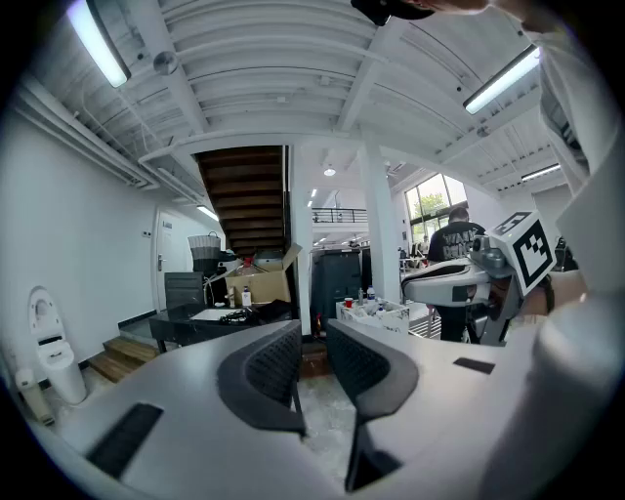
<question>is the surface at (243,226) more distant from the lens than the surface at (238,262)</question>
<answer>Yes.</answer>
<question>The surface at (278,182) is how far from the camera, in m?</question>
<answer>2.28 meters.</answer>
<question>distance from camera to the surface at (202,137), in m?</question>
<answer>1.22 meters.</answer>
